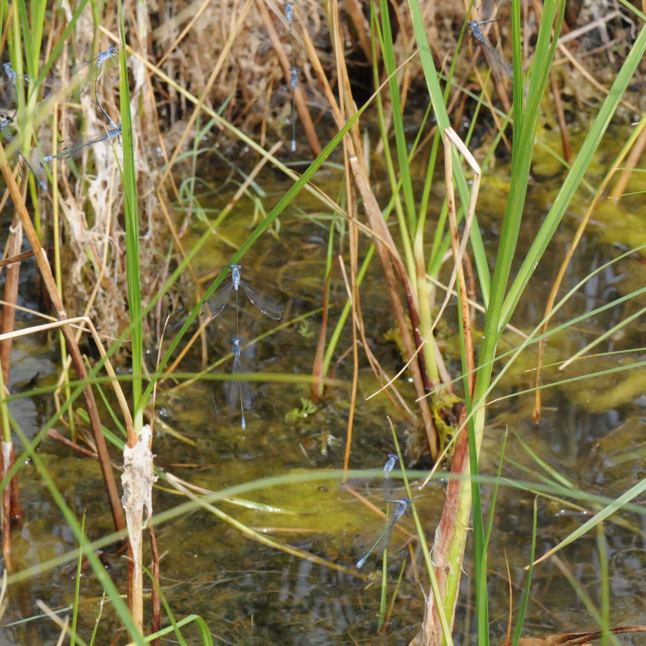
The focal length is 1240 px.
[request] The damselfly seen at 238,387, length end to end?
[reply] 4 centimeters.
[request] Next: overall length of the pair of mating damselflies seen at 216,308.
[reply] 6 centimeters.
[request] Camera-to-damselfly seen at 238,387 range?
[reply] 51 centimeters.
